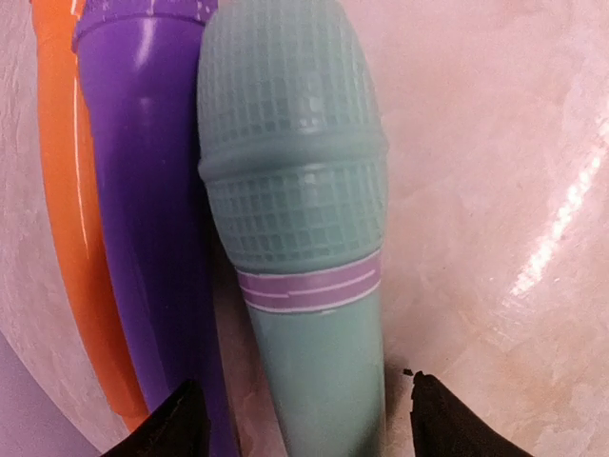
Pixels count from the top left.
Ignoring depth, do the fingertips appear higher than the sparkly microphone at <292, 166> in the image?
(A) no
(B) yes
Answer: A
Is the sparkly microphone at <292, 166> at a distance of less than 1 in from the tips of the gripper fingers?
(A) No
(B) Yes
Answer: A
